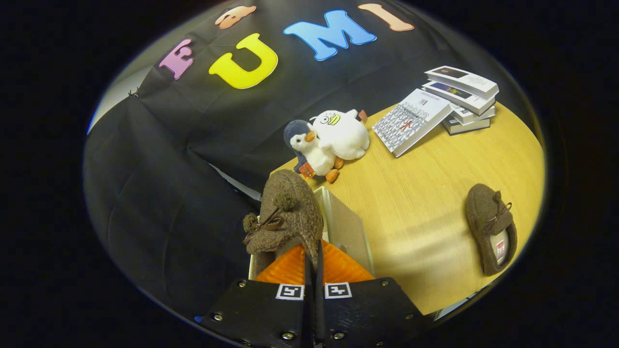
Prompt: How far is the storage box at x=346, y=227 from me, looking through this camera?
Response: 27 cm

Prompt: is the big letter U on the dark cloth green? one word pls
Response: Yellow

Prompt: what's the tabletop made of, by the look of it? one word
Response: Wood

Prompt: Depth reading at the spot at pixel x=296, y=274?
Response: 9 cm

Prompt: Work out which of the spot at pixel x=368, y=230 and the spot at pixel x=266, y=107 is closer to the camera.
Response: the spot at pixel x=368, y=230

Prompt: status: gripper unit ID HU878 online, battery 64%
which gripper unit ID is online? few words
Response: Unit HU878

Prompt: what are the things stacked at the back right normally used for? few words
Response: Reading

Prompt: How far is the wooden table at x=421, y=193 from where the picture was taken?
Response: 32 cm

